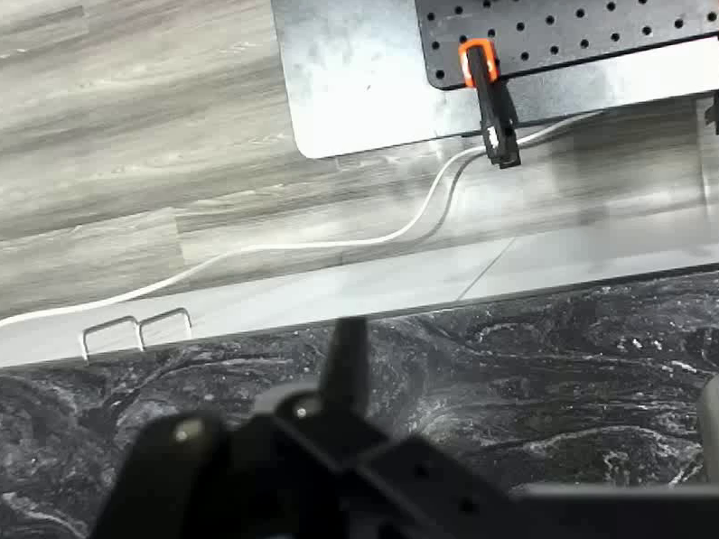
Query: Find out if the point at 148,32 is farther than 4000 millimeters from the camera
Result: No
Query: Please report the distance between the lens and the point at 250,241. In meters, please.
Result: 1.629 meters
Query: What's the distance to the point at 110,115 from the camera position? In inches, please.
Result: 67.2 inches
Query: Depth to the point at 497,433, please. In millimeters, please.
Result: 620 millimeters
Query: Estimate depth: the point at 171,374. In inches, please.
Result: 28.6 inches
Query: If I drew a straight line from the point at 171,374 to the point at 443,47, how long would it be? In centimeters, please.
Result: 43.7 centimeters
